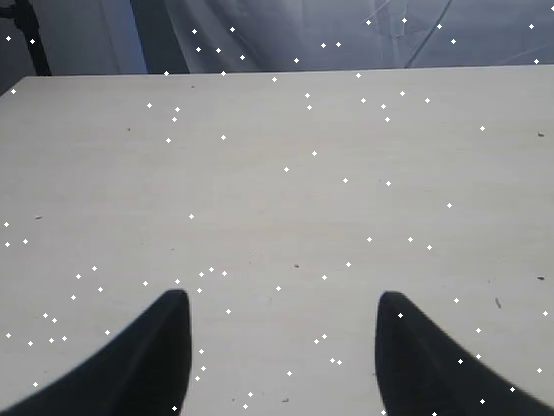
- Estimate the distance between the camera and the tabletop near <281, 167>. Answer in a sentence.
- It's 466 mm away.
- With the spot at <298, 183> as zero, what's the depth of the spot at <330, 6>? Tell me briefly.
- Roughly 277 mm farther from the camera.
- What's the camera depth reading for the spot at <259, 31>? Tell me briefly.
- Maybe 789 mm.
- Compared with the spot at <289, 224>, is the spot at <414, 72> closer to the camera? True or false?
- False
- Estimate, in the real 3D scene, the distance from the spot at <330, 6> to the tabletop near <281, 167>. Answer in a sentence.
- That's roughly 373 mm.
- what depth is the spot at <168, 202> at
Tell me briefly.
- About 429 mm.
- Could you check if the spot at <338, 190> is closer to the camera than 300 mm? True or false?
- False
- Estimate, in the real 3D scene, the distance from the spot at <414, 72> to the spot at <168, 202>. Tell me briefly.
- Straight line: 371 mm.
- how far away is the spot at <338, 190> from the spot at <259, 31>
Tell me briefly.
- Estimated: 454 mm.
